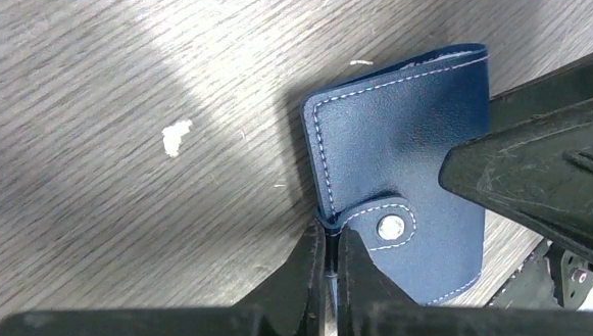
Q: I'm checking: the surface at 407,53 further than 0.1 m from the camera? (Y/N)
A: Y
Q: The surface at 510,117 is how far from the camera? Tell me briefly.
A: Approximately 0.166 m.
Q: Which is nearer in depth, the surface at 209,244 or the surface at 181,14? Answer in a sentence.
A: The surface at 181,14 is closer to the camera.
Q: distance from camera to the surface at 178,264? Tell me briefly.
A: 0.133 m.
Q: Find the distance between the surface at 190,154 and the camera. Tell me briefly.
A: 0.125 m from the camera.
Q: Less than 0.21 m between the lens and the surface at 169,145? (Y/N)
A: Y
